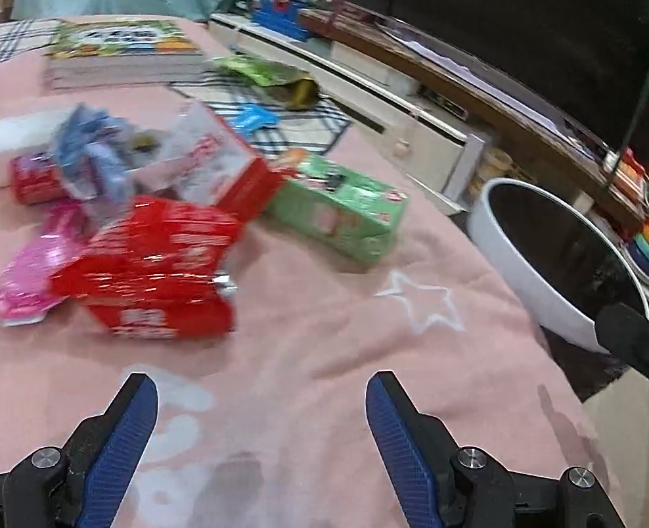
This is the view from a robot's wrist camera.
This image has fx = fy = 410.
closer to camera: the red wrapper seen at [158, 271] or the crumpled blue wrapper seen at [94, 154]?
the red wrapper
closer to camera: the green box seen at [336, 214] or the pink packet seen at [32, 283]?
the pink packet
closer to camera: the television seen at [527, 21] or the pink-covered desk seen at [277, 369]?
the pink-covered desk
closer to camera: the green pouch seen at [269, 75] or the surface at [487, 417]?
the surface at [487, 417]
